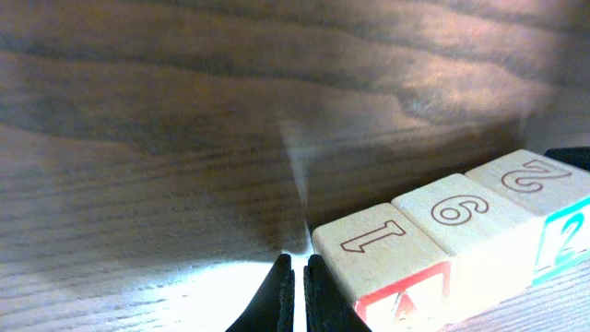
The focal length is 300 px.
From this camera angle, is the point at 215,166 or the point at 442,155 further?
the point at 442,155

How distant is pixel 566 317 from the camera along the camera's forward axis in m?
0.170

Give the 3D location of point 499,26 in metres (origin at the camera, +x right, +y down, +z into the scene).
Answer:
(0.068, -0.047, 0.099)

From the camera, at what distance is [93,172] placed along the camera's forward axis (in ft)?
0.250

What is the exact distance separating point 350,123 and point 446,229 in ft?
0.137

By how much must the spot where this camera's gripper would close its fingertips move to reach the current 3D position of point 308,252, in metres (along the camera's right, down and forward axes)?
(0.005, -0.004, 0.008)

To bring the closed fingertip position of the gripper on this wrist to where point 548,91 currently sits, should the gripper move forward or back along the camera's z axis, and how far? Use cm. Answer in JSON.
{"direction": "forward", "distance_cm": 2.0}

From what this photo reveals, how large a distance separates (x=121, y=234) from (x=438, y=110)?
4.18 inches

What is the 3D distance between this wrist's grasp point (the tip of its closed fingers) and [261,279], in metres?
0.013

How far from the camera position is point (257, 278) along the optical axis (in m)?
0.100

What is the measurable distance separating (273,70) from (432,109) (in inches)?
2.22

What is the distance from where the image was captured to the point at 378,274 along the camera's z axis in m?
0.077

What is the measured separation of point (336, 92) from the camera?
89 millimetres

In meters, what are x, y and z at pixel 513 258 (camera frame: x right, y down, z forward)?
(0.062, 0.026, 0.085)

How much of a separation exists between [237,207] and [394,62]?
0.215 feet

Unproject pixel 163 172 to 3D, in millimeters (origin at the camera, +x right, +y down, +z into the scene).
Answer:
(-36, 2, 81)

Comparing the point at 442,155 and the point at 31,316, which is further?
the point at 442,155

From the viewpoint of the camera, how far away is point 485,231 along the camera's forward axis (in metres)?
0.082

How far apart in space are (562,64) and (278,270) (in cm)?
12.9

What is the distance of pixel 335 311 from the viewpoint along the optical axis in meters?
0.061

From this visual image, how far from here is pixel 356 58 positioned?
8.8cm

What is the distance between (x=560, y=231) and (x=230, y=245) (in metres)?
0.099

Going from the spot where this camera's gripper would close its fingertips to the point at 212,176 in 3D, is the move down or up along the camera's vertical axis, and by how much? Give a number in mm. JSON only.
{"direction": "up", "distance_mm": 31}

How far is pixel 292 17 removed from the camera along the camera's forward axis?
7.9cm

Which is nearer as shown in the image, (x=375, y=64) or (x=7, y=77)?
(x=7, y=77)
